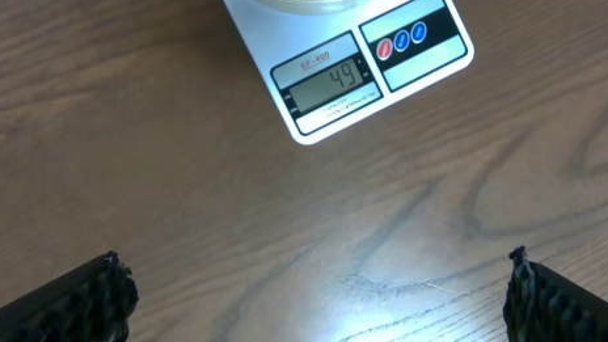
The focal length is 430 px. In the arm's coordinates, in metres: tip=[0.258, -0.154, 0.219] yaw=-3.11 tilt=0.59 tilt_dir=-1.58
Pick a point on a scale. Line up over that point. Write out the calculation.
Scale: at (334, 97)
Going straight down, the gripper lands at: (315, 220)
Gap right in the image ≈ 0.013 m
Gap up in the image ≈ 0.090 m
Image right, in the arm's axes = (cos(yaw), sin(yaw)) = (cos(-3.11), sin(-3.11)) = (-1.000, -0.032)
Image up, in the arm's axes = (-sin(yaw), cos(yaw)) = (0.032, -1.000)
Move = gap right × image right + gap up × image up = 0.013 × (-1.000, -0.032) + 0.090 × (0.032, -1.000) = (-0.010, -0.090) m
Goal = tip + move = (0.258, -0.154) + (-0.010, -0.090) = (0.248, -0.244) m
Length of the move = √((-0.010)² + (-0.090)²) = 0.091 m
Lined up to begin with (within 0.02 m)? 0.091 ≥ 0.02, so no
